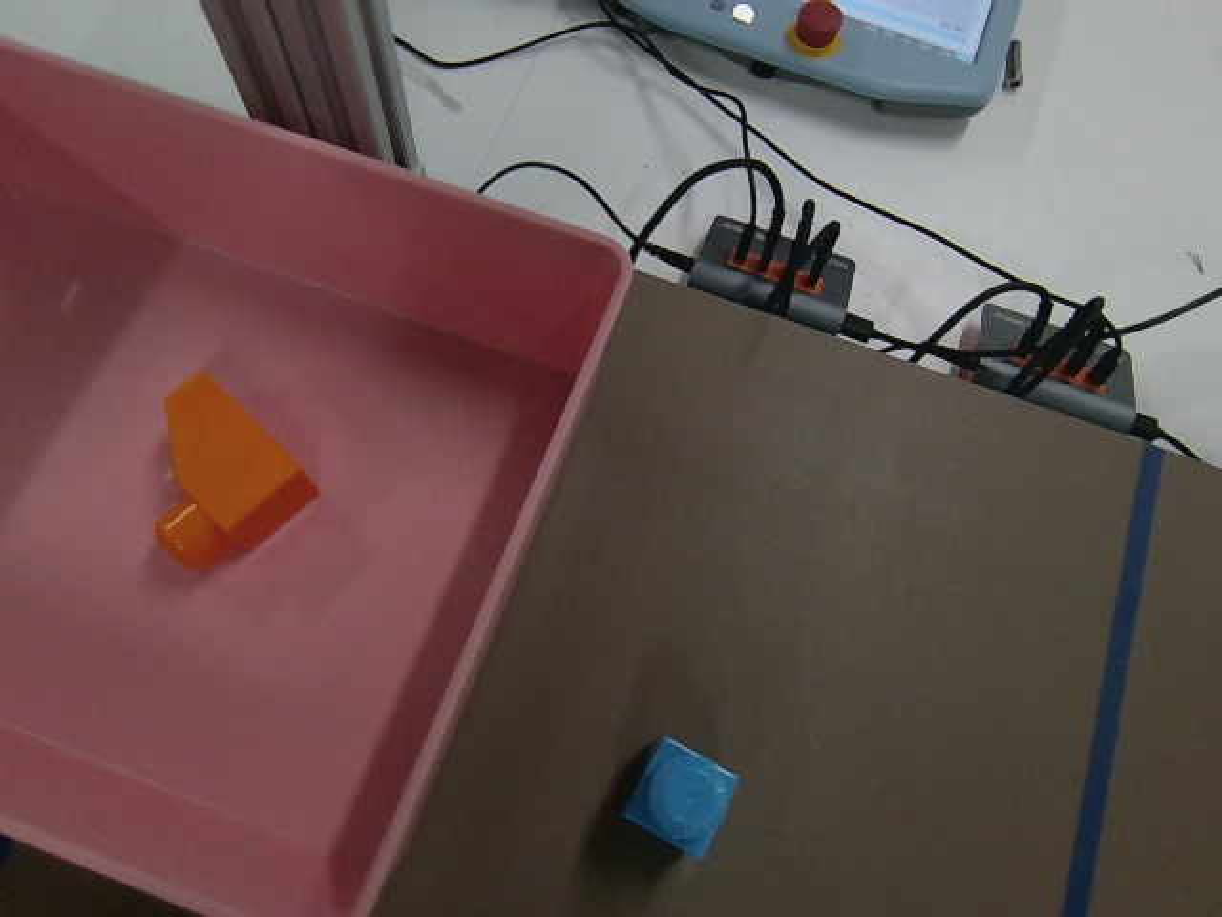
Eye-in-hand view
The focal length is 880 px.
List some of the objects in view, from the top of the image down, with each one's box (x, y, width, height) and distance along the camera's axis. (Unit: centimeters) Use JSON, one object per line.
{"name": "pink plastic bin", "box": [0, 42, 630, 875], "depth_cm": 34.3}
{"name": "orange toy block", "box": [155, 371, 164, 198], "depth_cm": 34.4}
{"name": "blue toy block", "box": [624, 737, 115, 121], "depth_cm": 29.7}

